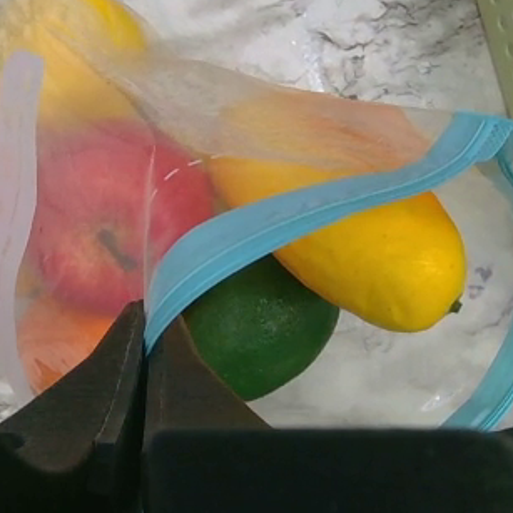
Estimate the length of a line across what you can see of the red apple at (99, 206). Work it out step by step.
Physical size ≈ 7.2 cm
Edges: (40, 276), (160, 135)
Size in the image = √((160 − 40)² + (276 − 135)²) = 185 px
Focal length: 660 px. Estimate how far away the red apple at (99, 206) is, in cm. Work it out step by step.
Distance from the camera = focal length × physical size / size in the image = 660 × 7.2 / 185 = 25.7 cm
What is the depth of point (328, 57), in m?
0.363
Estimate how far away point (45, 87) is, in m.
0.269
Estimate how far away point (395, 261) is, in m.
0.197
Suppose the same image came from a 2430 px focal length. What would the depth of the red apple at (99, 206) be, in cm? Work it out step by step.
Distance from the camera = focal length × physical size / size in the image = 2430 × 7.2 / 185 = 94.6 cm
